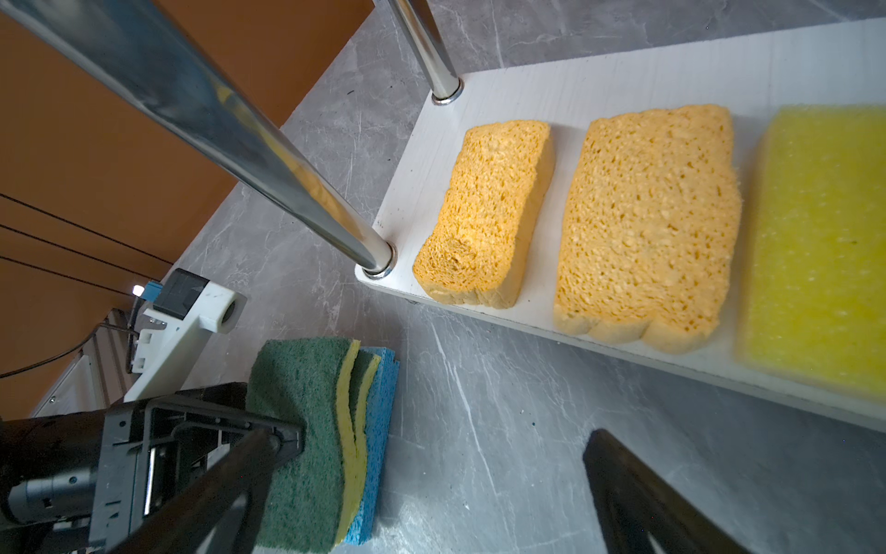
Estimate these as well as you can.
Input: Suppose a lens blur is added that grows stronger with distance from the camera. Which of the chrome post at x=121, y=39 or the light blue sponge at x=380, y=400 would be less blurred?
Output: the chrome post
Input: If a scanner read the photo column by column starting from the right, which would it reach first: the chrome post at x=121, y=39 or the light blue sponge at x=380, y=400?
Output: the light blue sponge
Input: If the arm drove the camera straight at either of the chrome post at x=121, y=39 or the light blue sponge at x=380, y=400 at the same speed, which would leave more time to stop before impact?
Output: the light blue sponge
